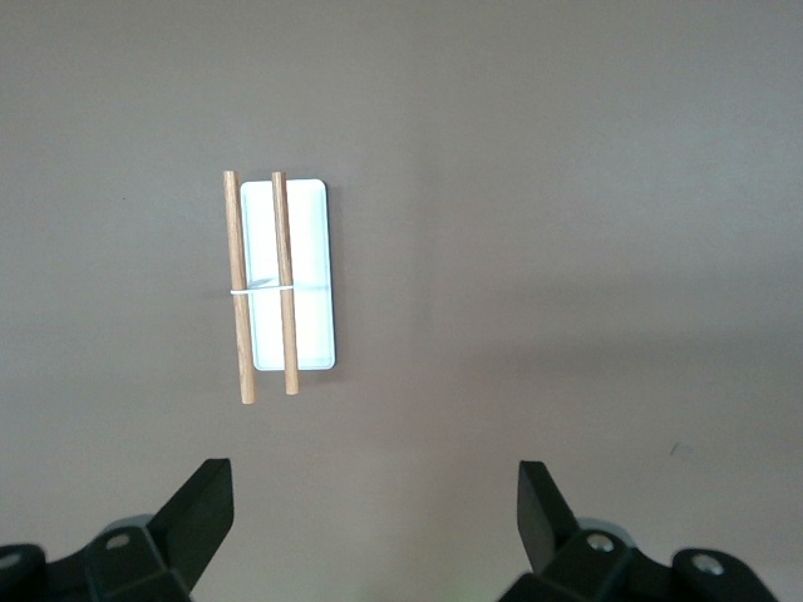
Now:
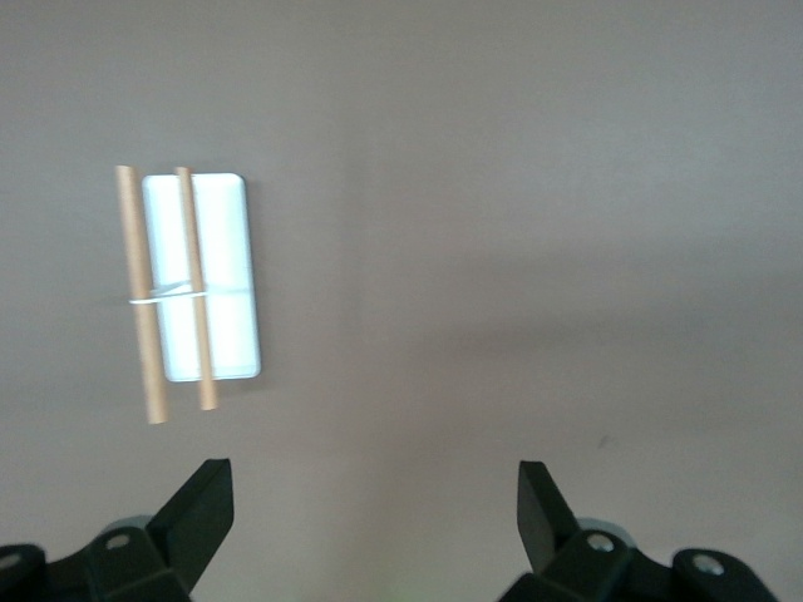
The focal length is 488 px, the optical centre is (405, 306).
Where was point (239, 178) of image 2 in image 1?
[322, 184]
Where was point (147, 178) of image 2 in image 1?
[243, 184]
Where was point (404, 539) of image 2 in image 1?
[467, 534]
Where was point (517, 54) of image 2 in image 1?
[589, 61]
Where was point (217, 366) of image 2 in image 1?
[298, 356]
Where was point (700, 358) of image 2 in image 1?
[783, 366]
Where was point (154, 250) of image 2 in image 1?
[247, 248]
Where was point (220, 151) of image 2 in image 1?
[307, 159]
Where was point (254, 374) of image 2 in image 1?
[330, 366]
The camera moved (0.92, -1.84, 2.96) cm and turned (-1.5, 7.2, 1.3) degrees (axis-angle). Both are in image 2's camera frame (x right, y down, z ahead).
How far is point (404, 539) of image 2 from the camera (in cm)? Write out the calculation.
Same point in image 1: (467, 534)
Lens distortion: small
Without the rotation = (467, 534) rotated by (1.5, -7.2, -1.3) degrees = (410, 516)
Shift in y = 516 - 539 = -23 px
Pixels from centre = 516 - 306 = 210 px
Depth = (focal length * move down - pixels from centre * move ahead) / shift = (488 * (-1.84) - 210 * 2.96) / (-23) = (-897.92 - 621.6) / (-23) = -1519.52 / (-23) = 66.1 cm
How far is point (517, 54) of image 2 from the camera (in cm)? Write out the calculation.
Same point in image 1: (589, 61)
Lens distortion: small
Without the rotation = (589, 61) rotated by (1.5, -7.2, -1.3) degrees = (518, 51)
Shift in y = 51 - 54 = -3 px, too small to triangulate
Estimated depth ~ 56.0 cm
